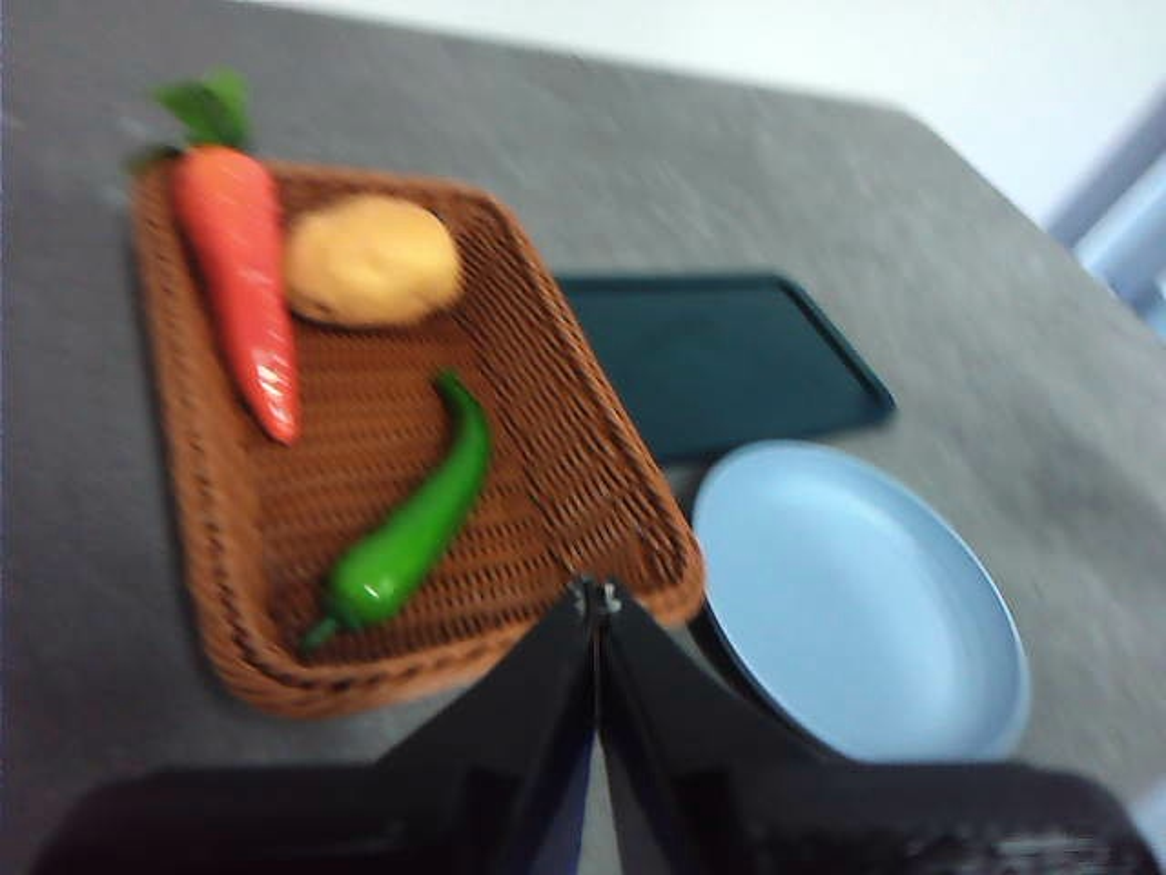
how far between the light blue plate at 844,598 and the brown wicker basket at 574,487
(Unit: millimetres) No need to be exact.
172 mm
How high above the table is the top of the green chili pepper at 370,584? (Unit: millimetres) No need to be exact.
42 mm
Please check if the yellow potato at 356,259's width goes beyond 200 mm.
No
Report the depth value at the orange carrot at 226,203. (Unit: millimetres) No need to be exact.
368 mm
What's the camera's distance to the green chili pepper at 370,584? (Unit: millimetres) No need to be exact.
309 mm
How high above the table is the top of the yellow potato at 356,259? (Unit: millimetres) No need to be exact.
71 mm
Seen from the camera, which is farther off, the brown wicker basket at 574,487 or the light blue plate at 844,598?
The light blue plate
